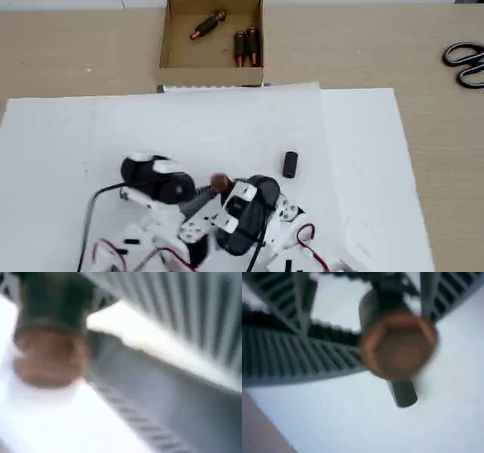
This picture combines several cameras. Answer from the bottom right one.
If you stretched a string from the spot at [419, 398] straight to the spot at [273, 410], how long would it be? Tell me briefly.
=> Approximately 20.6 centimeters.
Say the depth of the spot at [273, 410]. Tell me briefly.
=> Roughly 20.4 centimeters.
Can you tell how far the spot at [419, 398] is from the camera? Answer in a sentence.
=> It's about 27.0 centimeters away.
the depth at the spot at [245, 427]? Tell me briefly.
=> Somewhere near 18.7 centimeters.
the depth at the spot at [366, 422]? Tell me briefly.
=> Somewhere near 22.7 centimeters.
